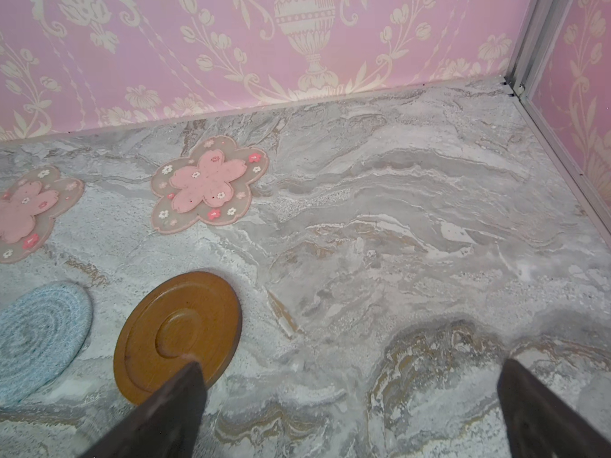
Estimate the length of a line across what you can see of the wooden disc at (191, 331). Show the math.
Actual span ≈ 11.2 cm
Edge pixels: (115, 350), (241, 319)
Apparent span = √((241 − 115)² + (350 − 319)²) = 130 px
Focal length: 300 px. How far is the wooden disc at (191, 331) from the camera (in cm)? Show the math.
Depth = focal length × actual span / apparent span = 300 × 11.2 / 130 = 25.8 cm
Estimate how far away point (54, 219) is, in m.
0.378
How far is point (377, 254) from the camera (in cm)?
30.9
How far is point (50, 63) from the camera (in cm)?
42.9
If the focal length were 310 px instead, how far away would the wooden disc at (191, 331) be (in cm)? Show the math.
Depth = focal length × actual span / apparent span = 310 × 11.2 / 130 = 26.7 cm
